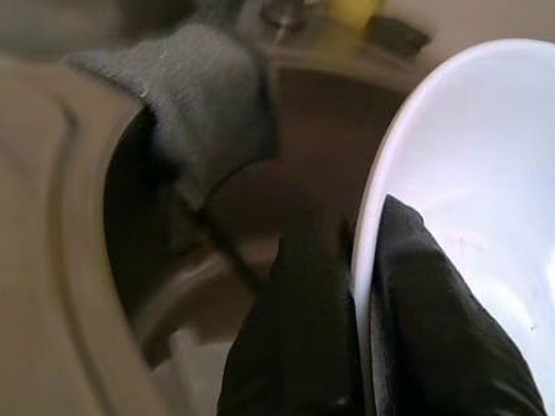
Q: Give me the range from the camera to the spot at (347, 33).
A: About 43.7 cm
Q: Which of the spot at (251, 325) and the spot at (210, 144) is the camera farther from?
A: The spot at (210, 144)
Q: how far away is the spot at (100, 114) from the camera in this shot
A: About 21.4 cm
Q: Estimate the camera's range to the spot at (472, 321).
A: About 6.2 cm
